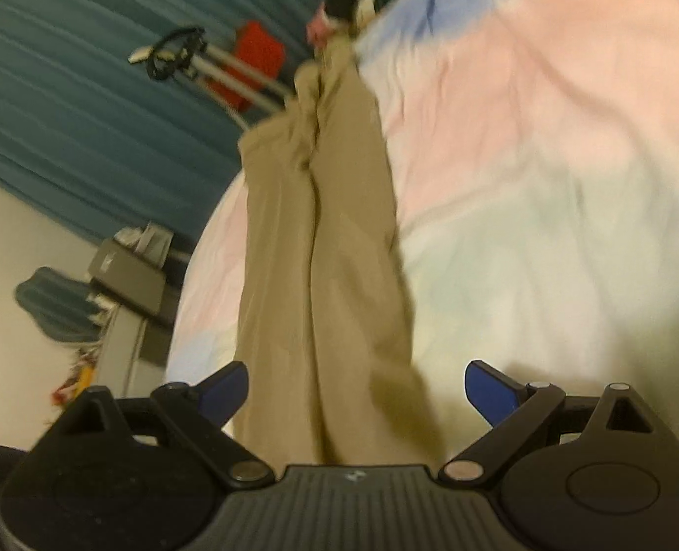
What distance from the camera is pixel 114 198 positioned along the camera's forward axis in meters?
1.789

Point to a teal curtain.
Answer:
(79, 120)

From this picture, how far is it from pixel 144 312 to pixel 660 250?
4.931 feet

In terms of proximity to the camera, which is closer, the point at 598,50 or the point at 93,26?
the point at 598,50

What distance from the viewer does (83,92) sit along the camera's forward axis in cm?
131.9

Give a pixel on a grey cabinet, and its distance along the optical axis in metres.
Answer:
(129, 288), 1.312 metres

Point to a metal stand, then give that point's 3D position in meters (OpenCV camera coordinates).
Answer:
[226, 78], at (-0.362, -0.621, 1.000)

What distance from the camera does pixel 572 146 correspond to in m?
0.179

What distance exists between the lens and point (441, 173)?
0.874 ft

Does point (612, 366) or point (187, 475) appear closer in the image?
point (187, 475)

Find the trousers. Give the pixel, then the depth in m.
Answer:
[322,268], 0.327 m

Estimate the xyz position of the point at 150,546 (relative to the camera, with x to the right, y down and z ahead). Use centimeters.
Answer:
(-2.9, 4.0, 3.8)

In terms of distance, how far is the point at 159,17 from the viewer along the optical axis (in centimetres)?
116.4

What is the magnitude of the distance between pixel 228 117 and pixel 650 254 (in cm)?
177.4

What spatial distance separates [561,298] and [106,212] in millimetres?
2284

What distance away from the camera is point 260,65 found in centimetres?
113.4

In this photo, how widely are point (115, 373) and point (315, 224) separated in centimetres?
120.6

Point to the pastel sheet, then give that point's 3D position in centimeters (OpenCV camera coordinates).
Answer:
[574, 194], at (13.0, -4.6, 17.1)

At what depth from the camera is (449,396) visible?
7.68 inches

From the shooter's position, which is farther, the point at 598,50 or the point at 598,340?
the point at 598,50

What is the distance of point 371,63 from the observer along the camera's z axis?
0.452 metres

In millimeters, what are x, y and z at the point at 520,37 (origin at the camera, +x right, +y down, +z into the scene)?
(156, -212, 245)
